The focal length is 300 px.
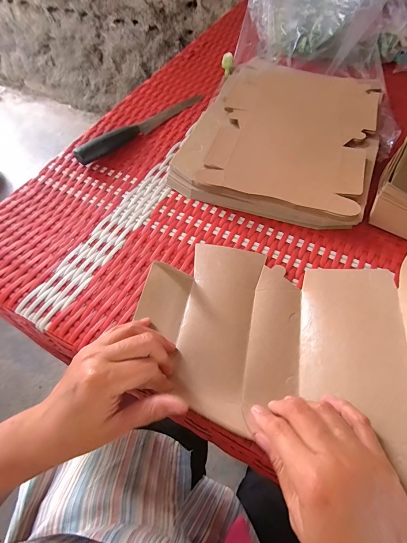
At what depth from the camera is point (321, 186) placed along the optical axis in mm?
380

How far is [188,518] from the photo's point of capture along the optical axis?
34.4cm

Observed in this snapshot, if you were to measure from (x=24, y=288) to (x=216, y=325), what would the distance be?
214 mm

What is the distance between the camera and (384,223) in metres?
0.36

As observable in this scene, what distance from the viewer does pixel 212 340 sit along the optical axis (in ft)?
0.99

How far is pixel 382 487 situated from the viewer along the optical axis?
0.607ft

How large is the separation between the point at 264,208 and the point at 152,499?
393 millimetres

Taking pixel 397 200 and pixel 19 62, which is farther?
pixel 19 62

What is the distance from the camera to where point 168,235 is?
1.235ft

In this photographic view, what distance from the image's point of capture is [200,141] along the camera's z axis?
432 mm

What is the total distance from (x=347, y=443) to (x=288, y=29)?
64.6cm

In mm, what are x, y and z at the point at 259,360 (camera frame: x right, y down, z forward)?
(54, 85, 293)

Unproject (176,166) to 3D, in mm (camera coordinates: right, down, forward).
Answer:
(-35, -139, 402)

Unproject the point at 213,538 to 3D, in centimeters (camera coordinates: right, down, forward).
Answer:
(1.2, 30.3, 34.5)

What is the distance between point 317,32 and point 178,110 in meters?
0.30

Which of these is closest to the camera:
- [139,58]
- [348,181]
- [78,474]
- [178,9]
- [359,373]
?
[359,373]

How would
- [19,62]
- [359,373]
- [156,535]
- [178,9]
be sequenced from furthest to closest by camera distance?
[19,62] > [178,9] > [156,535] > [359,373]

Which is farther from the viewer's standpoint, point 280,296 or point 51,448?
point 280,296

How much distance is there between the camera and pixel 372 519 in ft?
0.56

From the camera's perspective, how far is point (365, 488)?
0.18 metres

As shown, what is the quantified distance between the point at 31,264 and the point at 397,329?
15.23 inches

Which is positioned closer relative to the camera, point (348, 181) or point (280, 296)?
point (280, 296)

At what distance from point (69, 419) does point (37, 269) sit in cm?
19.2
